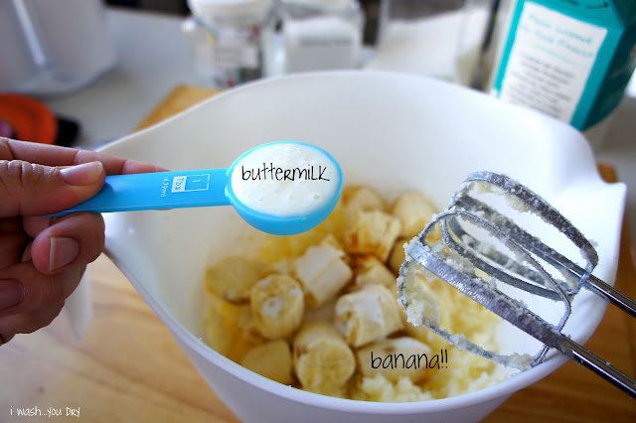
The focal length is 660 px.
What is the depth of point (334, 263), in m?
0.320
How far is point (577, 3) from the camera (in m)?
0.311
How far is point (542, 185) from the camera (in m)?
0.280
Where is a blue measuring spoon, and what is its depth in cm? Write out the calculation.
Location: (213, 193)
Edges: (50, 214), (340, 191)
Size in the image = √((340 − 50)² + (214 − 191)²) = 291 px
Real size ≈ 10.5 cm
Distance = focal length × real size ÷ size in the image = 660 × 10.5 ÷ 291 = 23.8 cm
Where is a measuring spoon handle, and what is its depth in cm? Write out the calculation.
Location: (157, 191)
Edges: (50, 214), (227, 183)
Size in the image = √((227 − 50)² + (214 − 183)²) = 180 px
Real size ≈ 6.5 cm
Distance = focal length × real size ÷ size in the image = 660 × 6.5 ÷ 180 = 23.8 cm
